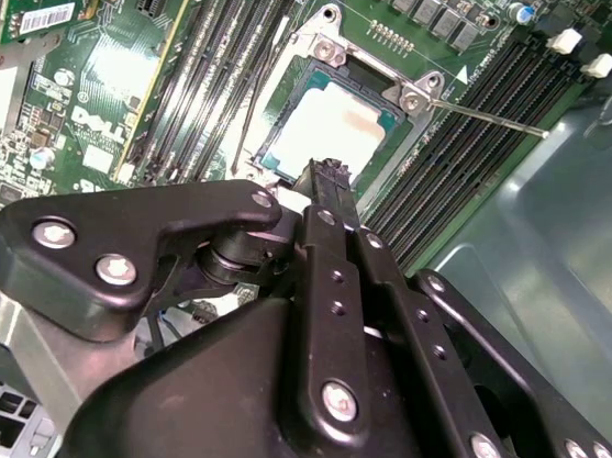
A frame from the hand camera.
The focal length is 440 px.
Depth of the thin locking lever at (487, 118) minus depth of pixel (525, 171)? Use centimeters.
-6.1 centimeters
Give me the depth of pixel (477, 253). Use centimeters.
22.3 centimeters
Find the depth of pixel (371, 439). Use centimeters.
6.9 centimeters
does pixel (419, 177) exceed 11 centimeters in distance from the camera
Yes
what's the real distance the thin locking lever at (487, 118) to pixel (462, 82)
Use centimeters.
4.8 centimeters
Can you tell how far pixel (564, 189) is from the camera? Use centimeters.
19.5 centimeters
